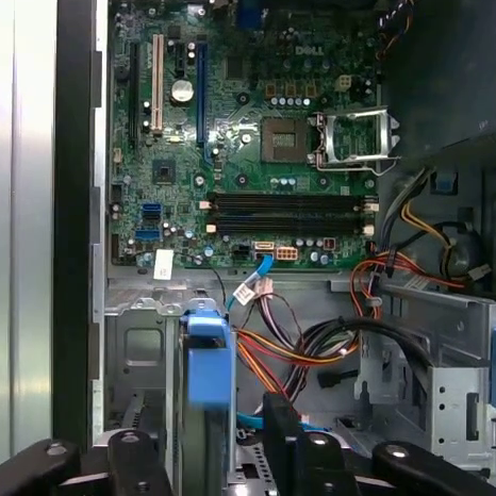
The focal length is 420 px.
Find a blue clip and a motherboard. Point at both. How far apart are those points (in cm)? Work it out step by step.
Blue clip: at (210, 363), depth ≈ 19.8 cm
Motherboard: at (216, 181), depth ≈ 38.5 cm
Difference in the image plane ≈ 11.5 cm
Depth difference = 38.5 - 19.8 = 18.7 cm
Straight-line distance = √(difference in the image plane² + depth difference²) = √(11.5² + 18.7²) = 22.0 cm
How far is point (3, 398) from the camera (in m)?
0.402
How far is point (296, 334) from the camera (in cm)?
39.6
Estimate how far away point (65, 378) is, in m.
0.229
